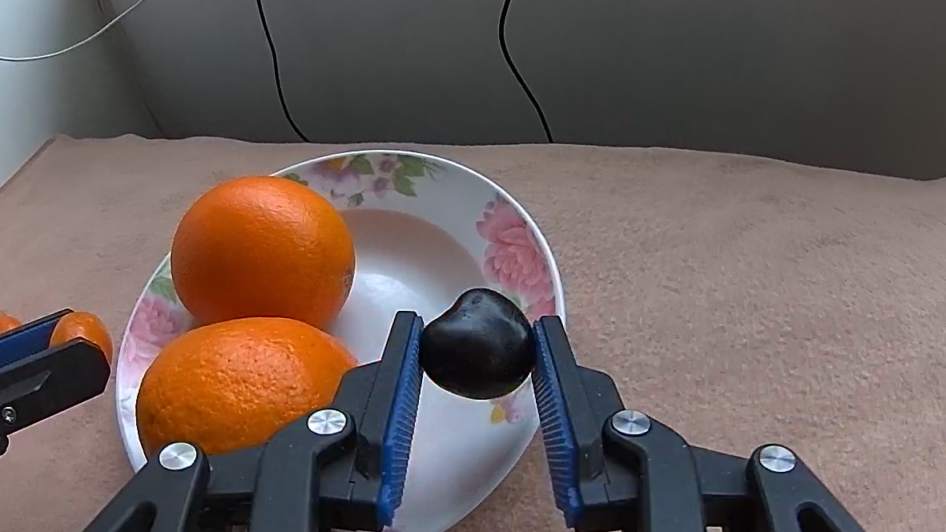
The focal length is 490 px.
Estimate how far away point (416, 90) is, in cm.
41.3
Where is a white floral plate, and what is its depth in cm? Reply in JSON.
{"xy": [435, 231], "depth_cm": 20.6}
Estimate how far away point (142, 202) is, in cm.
28.3
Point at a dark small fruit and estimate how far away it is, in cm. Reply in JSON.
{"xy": [479, 350], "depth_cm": 10.9}
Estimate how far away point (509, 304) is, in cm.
12.0
